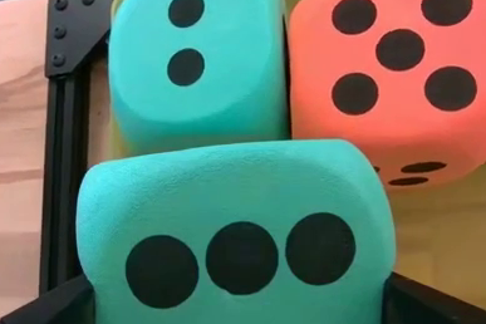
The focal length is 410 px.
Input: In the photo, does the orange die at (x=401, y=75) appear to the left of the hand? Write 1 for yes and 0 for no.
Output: 0
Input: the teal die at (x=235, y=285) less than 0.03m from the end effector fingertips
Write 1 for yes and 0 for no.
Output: 1
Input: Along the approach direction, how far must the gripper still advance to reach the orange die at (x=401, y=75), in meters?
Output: 0.060m
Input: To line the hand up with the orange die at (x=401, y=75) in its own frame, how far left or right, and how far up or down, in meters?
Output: right 0.062m / up 0.052m
